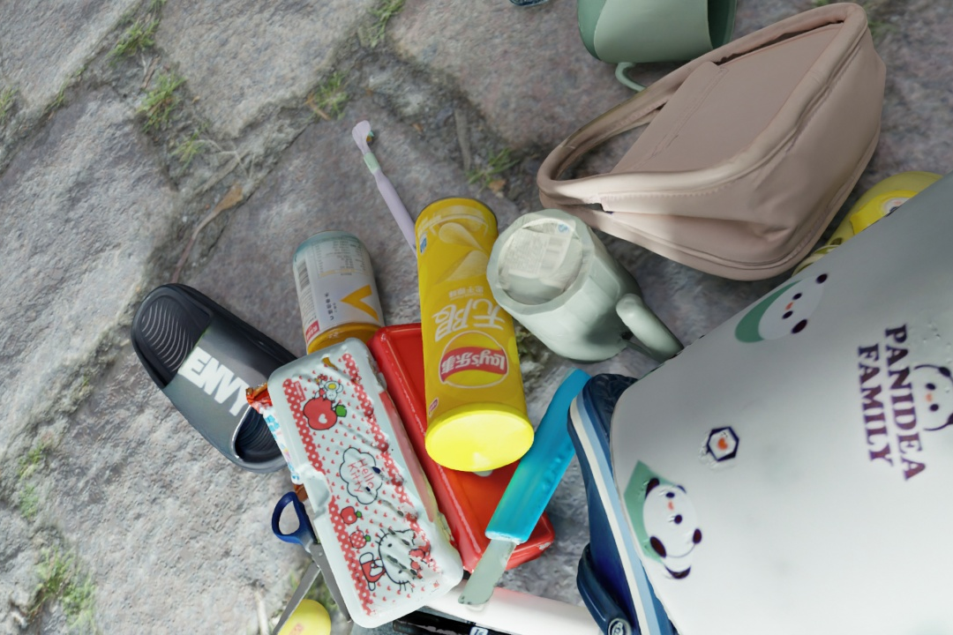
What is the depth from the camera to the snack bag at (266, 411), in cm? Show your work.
Opposite edges: (259, 386), (302, 502)
True size parallel to the image plane ≈ 10.2 cm
Size in the image = √((302 - 259)² + (502 - 386)²) = 124 px
Focal length ≈ 810 px
Depth = focal length × true size / size in the image = 810 × 10.2 / 124 = 66.6 cm
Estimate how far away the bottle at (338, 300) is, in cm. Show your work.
Opposite edges: (324, 231), (346, 338)
True size parallel to the image plane ≈ 9.2 cm
Size in the image = √((346 - 324)² + (338 - 231)²) = 109 px
Depth = focal length × true size / size in the image = 810 × 9.2 / 109 = 68.4 cm
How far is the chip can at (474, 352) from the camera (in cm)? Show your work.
Opposite edges: (468, 198), (481, 472)
True size parallel to the image plane ≈ 20.1 cm
Size in the image = √((481 - 468)² + (472 - 198)²) = 274 px
Depth = focal length × true size / size in the image = 810 × 20.1 / 274 = 59.4 cm
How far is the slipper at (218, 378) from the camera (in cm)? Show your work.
Opposite edges: (154, 289), (285, 465)
True size parallel to the image plane ≈ 20.0 cm
Size in the image = √((285 - 154)² + (465 - 289)²) = 219 px
Depth = focal length × true size / size in the image = 810 × 20.0 / 219 = 74.0 cm
